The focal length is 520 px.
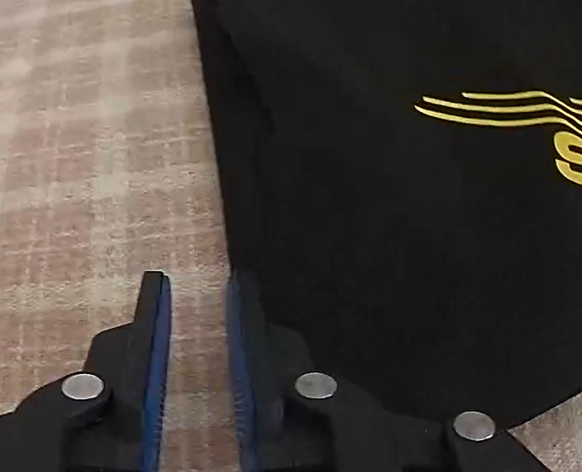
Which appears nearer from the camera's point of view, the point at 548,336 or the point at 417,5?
the point at 548,336

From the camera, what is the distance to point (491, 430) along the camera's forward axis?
7.4 cm

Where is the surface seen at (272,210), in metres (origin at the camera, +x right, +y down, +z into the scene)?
(-0.006, -0.008, 0.156)

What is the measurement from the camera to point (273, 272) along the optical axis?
147 mm

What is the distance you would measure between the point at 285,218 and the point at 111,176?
6.3cm

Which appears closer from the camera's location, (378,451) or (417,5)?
(378,451)

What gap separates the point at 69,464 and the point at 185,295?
0.285 ft

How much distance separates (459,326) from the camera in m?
0.137

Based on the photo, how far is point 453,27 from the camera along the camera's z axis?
0.202m

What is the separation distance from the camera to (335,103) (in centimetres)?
17.6

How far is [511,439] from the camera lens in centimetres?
7.1

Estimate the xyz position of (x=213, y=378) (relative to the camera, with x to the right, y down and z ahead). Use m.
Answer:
(-0.020, 0.039, 0.136)

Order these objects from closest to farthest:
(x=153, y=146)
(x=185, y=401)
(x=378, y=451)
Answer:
(x=378, y=451) < (x=185, y=401) < (x=153, y=146)

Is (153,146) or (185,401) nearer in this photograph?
(185,401)

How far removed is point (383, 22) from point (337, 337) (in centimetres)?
13.5

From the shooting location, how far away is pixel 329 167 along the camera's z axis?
0.534ft

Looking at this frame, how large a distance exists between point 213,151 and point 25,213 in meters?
0.069

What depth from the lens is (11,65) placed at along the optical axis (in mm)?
201

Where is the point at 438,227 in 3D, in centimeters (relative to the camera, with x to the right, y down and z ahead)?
(4.4, -0.2, 15.2)

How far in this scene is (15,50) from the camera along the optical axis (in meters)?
0.206

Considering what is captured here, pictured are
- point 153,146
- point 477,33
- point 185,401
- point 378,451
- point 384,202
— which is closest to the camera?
point 378,451

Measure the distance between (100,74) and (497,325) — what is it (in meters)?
0.176

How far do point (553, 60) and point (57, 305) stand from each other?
0.217 m
